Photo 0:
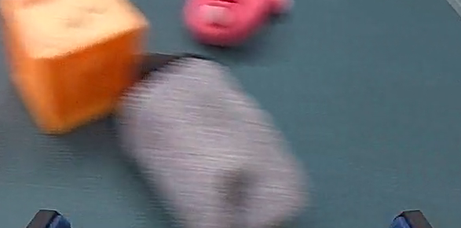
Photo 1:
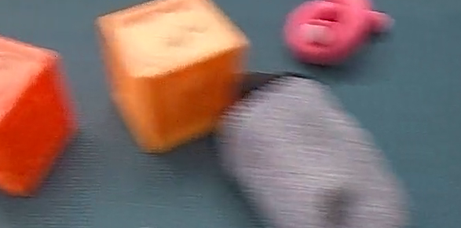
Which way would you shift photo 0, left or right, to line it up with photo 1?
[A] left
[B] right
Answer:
B
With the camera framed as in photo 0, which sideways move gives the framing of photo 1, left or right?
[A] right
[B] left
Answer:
B
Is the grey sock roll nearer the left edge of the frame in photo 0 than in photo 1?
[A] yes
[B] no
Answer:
A
